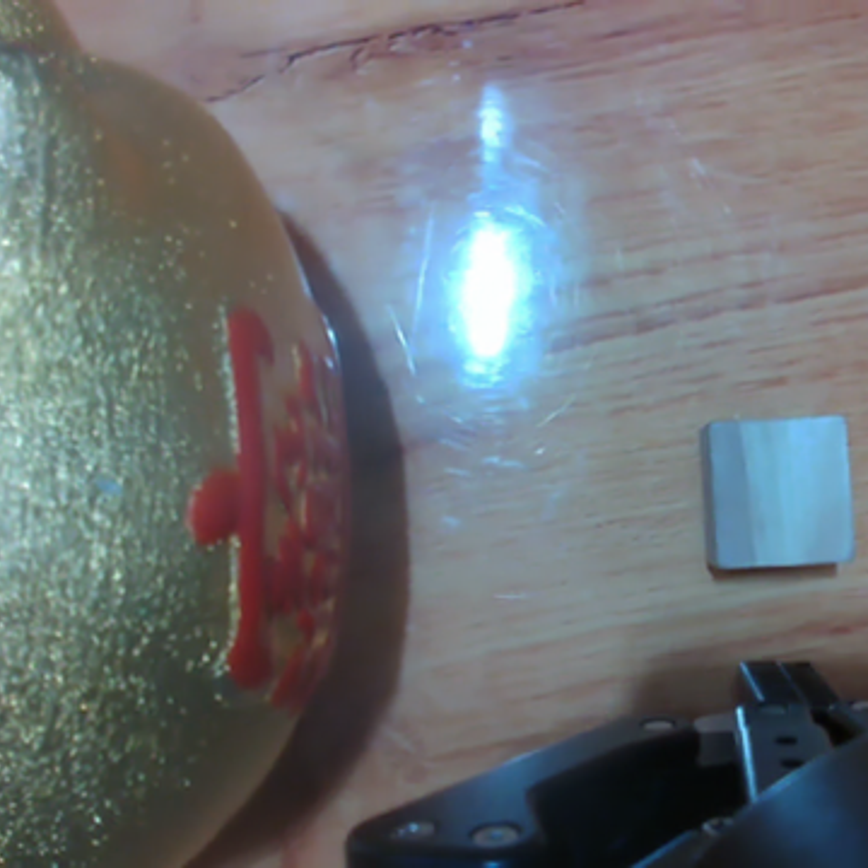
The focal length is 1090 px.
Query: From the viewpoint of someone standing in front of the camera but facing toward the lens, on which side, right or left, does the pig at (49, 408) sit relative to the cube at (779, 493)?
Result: right
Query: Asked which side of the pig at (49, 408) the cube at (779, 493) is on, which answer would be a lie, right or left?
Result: left
